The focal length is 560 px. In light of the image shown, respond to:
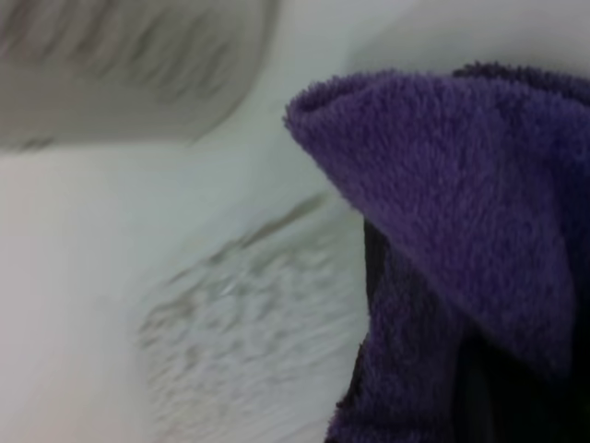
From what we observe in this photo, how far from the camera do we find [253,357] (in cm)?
15.7

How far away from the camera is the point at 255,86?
0.494ft

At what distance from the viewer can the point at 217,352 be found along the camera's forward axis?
162 millimetres

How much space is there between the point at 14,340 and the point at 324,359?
117 millimetres

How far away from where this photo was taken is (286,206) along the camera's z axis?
15.0 cm

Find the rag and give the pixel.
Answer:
(461, 203)

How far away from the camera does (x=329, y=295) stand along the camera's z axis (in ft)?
0.480

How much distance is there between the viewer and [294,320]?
15.1 cm

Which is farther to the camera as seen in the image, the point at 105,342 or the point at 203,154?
the point at 105,342

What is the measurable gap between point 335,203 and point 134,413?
94 millimetres

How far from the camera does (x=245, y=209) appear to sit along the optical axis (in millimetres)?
155

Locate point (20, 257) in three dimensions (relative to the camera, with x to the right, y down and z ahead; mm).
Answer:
(-92, 11, 193)

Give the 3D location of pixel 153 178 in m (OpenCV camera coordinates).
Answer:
(-0.041, -0.014, 0.167)

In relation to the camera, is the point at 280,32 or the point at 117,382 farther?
the point at 117,382

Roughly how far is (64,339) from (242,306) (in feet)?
0.228

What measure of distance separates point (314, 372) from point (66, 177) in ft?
0.332

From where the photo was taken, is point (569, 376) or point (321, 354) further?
point (321, 354)

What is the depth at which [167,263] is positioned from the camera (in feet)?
0.550
